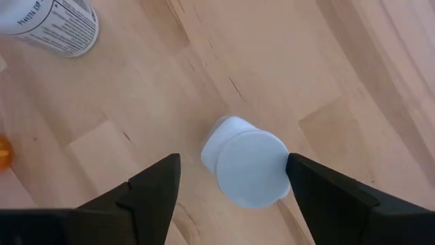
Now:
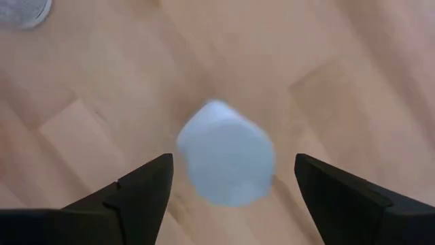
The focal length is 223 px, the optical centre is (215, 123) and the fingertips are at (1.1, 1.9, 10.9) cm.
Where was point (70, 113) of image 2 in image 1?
[99, 131]
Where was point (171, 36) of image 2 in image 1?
[197, 69]
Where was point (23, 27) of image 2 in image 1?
[69, 57]
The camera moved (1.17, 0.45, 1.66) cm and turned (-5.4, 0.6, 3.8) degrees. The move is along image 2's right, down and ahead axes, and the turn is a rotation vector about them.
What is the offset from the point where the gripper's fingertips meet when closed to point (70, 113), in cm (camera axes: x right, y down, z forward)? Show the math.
In image 1: (99, 131)
Lens distortion: small
Without the rotation = (99, 131) rotated by (5.4, -0.6, -3.8) degrees = (96, 118)
Disparity in x = 96 − 70 = 26 px
Pixels from centre = 96 − 215 = -119 px
Depth = (focal length × move right − pixels from centre × move ahead) / disparity = (223 × 1.17 − (-119) × 1.66) / 26 = (260.91 − (-197.54)) / 26 = 458.45 / 26 = 17.6 cm
Right of the camera ≈ -11.6 cm
Down from the camera ≈ -0.8 cm
Offset = (right, down, depth) − fingertips = (-11.6, -0.8, 17.6) − (1.1, 1.9, 10.9) = (-12.7, -2.7, 6.7) cm
Between the fingers? no
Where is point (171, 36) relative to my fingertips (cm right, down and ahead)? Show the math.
In image 1: (197, 69)
Lens distortion: small
Without the rotation = (197, 69) rotated by (5.4, -0.6, -3.8) degrees = (190, 48)
Disparity in x = 190 − 171 = 19 px
Pixels from centre = 190 − 215 = -25 px
Depth = (focal length × move right − pixels from centre × move ahead) / disparity = (223 × 1.17 − (-25) × 1.66) / 19 = (260.91 − (-41.5)) / 19 = 302.41 / 19 = 15.9 cm
Right of the camera = (x − centre x) × depth / focal length = (171 − 215) × 15.9 / 223 = -3.1 cm
Down from the camera = (y − centre y) × depth / focal length = (36 − 123) × 15.9 / 223 = -6.2 cm
Offset = (right, down, depth) − fingertips = (-3.1, -6.2, 15.9) − (1.1, 1.9, 10.9) = (-4.2, -8.1, 5.0) cm
Between the fingers? no
